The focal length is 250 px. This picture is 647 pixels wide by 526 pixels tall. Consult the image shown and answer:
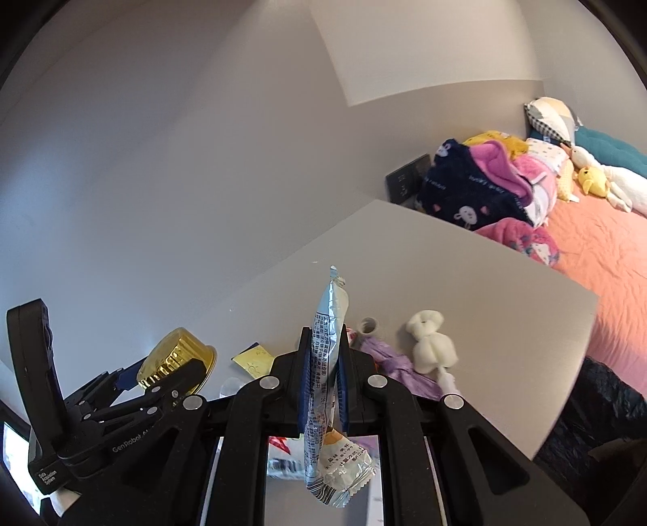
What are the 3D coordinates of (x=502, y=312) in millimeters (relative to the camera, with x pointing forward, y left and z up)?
(249, -221, -50)

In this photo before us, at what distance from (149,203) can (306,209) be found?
0.940 feet

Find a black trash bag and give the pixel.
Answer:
(598, 404)

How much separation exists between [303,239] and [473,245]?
1.039ft

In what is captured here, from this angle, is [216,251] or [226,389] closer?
[226,389]

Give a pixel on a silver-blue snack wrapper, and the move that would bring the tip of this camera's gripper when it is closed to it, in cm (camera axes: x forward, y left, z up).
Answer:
(324, 387), offset (-3.2, 0.1, -1.3)

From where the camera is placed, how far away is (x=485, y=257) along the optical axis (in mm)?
319

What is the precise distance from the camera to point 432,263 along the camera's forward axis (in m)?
0.351

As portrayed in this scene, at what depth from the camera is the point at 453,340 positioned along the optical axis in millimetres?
253

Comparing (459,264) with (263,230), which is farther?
(263,230)

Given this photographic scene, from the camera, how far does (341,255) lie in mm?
436

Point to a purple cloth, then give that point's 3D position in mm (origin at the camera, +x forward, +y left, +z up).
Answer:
(395, 365), at (231, -71, -94)

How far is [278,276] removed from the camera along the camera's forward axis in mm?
451

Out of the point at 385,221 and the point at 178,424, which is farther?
the point at 385,221

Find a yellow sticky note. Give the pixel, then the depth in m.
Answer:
(252, 361), 0.301 m

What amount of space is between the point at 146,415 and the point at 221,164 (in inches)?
14.24

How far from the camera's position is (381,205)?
20.37 inches

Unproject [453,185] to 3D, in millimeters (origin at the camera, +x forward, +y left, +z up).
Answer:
(477, -286, 192)

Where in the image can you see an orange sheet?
(598, 251)

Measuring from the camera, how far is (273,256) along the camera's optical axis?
0.469 meters

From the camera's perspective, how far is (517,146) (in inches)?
21.82

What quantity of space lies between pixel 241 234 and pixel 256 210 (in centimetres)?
5.1

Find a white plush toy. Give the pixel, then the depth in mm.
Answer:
(430, 344), 235 mm
